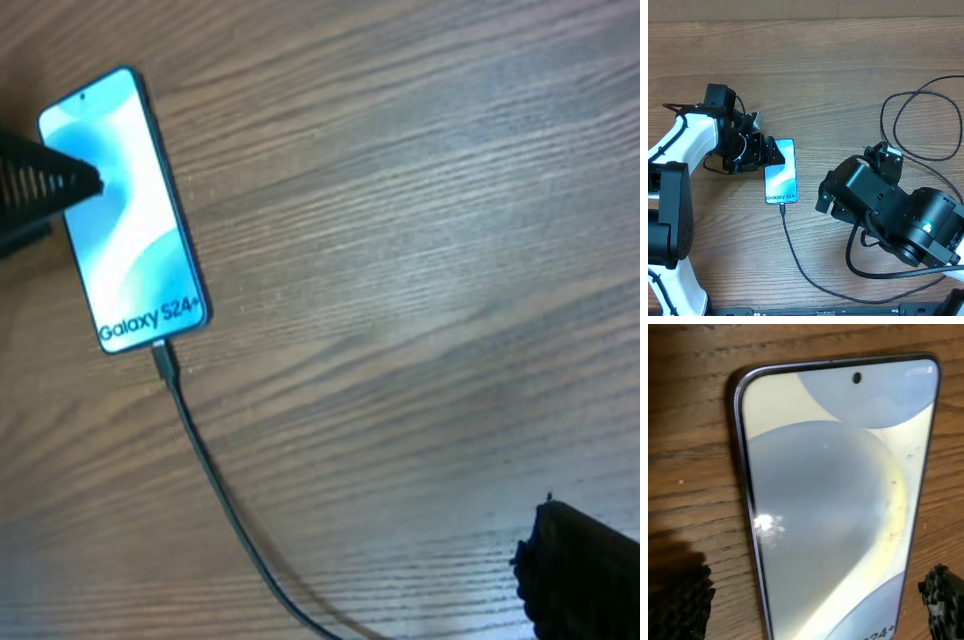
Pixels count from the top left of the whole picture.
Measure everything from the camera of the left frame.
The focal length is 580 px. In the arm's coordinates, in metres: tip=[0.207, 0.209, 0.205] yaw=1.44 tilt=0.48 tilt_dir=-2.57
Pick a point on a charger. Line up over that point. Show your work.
Charger: pixel (205, 464)
Where the gripper would land: (389, 359)
Gap right in the image ~ -0.104 m
Gap up in the image ~ -0.067 m
Image right, in the arm's axes = (cos(yaw), sin(yaw)) = (cos(1.44), sin(1.44)) = (0.130, 0.991)
Image up, in the arm's axes = (-sin(yaw), cos(yaw)) = (-0.991, 0.130)
Move = gap right * image right + gap up * image up = -0.104 * (0.130, 0.991) + (-0.067) * (-0.991, 0.130) = (0.053, -0.112) m
Goal = tip + move = (0.207, 0.209) + (0.053, -0.112) = (0.260, 0.097) m
Distance to move = sqrt(0.053**2 + (-0.112)**2) = 0.124 m
Lined up before the move (within 0.02 m)? 0.124 >= 0.02, so no
